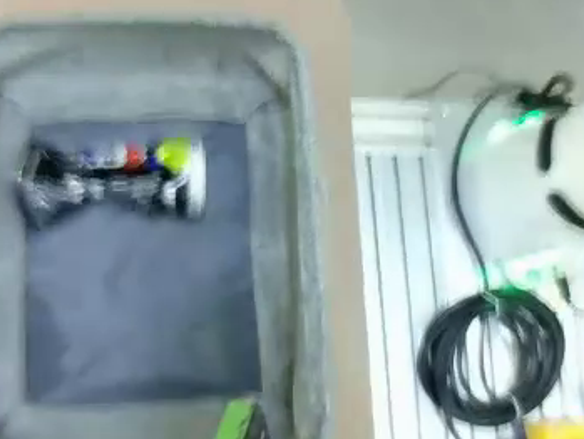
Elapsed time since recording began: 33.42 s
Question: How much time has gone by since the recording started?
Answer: 33.42 seconds

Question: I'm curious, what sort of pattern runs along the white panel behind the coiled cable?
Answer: Straight parallel dark lines

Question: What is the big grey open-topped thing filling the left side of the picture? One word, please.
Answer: Bin

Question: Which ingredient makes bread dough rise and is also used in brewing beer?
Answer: Yeast

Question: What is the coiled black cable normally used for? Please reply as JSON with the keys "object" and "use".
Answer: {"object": "cable", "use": "carrying power or data between devices"}

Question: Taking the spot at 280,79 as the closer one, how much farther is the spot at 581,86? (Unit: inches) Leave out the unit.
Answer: 45.9

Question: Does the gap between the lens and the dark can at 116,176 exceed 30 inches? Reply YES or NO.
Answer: NO

